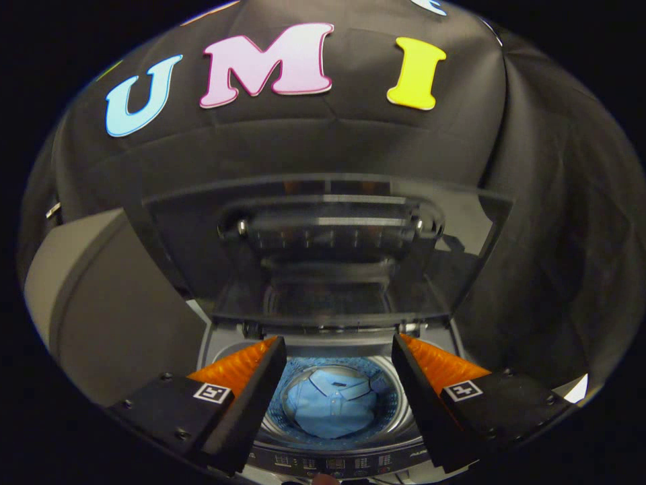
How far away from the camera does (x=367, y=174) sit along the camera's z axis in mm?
604

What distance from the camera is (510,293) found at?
0.506 meters

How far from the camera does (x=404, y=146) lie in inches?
21.12

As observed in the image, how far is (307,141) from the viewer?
1.734ft

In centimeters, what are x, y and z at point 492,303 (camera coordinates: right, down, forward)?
(61.6, 25.7, 57.9)

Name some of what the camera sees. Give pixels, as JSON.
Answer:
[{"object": "blue collared shirt", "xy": [329, 404]}, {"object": "shiny metal drum", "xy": [400, 411]}, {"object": "washing machine", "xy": [336, 465]}]

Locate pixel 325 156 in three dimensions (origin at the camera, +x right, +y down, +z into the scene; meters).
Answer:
(0.002, -0.275, 0.563)

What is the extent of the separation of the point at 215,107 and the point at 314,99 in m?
0.277

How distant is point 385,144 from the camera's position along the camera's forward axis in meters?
0.535

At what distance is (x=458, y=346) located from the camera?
0.823 feet

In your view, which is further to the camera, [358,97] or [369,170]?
[369,170]

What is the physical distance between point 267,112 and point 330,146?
211mm

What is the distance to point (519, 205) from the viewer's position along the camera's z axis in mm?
447

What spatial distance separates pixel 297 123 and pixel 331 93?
0.132 metres

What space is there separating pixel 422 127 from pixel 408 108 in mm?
79

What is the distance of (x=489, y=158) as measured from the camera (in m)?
0.522
